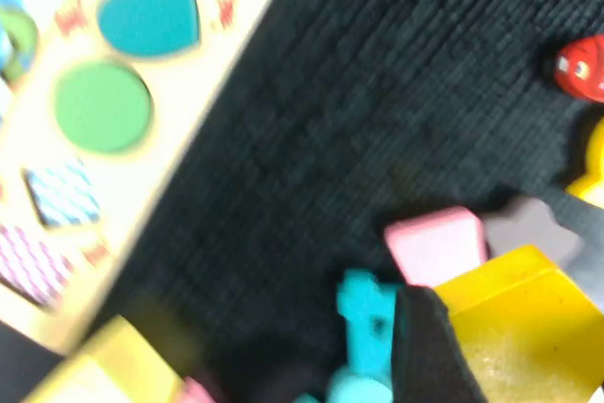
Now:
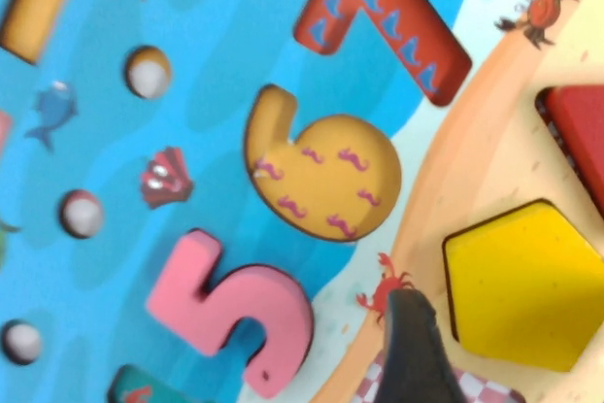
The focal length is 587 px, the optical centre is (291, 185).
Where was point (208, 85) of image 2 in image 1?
out of view
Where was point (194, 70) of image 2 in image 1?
out of view
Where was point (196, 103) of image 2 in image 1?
out of view
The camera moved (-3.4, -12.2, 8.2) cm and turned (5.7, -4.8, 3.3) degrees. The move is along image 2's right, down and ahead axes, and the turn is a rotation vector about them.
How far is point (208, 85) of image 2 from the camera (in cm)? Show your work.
In image 1: out of view, so can't triangulate
Depth by eye: about 12.4 cm
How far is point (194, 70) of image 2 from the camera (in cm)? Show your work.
In image 1: out of view, so can't triangulate
Depth by eye: about 12.4 cm
